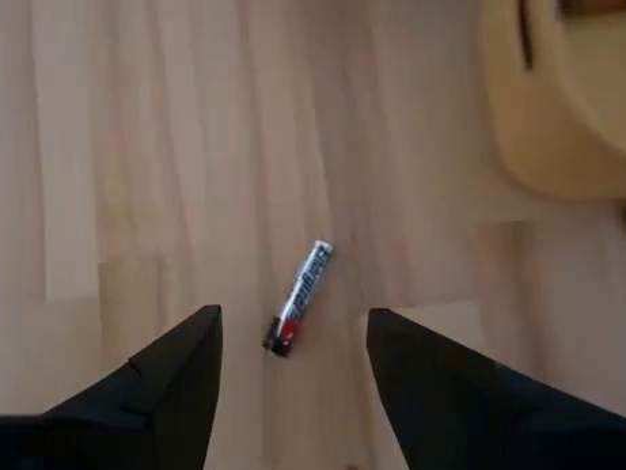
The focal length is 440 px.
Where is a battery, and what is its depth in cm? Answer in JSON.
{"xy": [287, 319], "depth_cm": 15.2}
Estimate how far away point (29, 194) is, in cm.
17.7
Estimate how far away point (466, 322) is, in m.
0.15
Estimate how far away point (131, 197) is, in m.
0.17
